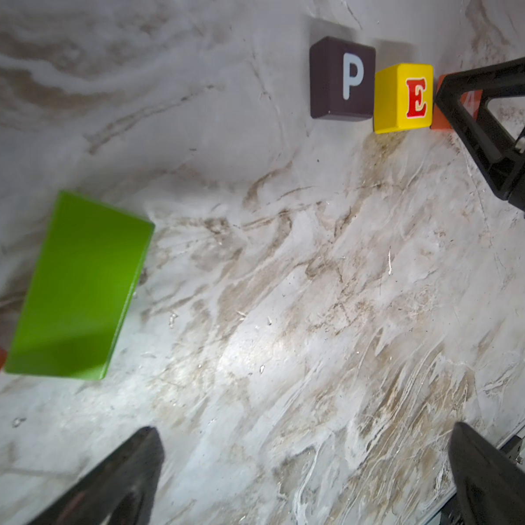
Question: Can you see if the plain green bar at [81, 286] is left of the fingertips?
Answer: Yes.

Question: How far forward until the jaws are level with the plain green bar at [81, 286] (cm)? Round it.
Answer: 3

Question: vertical gripper-frame offset to the plain green bar at [81, 286] (cm)? Round it. Positive means up.
Answer: 4

